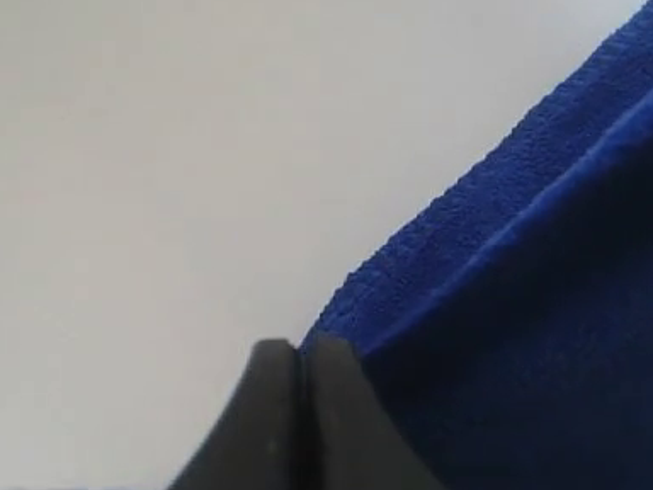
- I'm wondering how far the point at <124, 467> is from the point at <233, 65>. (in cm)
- It's about 11.7 centimetres.
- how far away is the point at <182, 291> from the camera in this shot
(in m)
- That's 0.224 metres.
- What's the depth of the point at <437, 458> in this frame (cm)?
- Approximately 18.3 centimetres.
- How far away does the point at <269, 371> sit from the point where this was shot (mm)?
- Maybe 105 millimetres.
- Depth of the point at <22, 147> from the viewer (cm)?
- Maybe 25.7 centimetres.
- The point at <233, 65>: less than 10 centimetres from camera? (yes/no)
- No
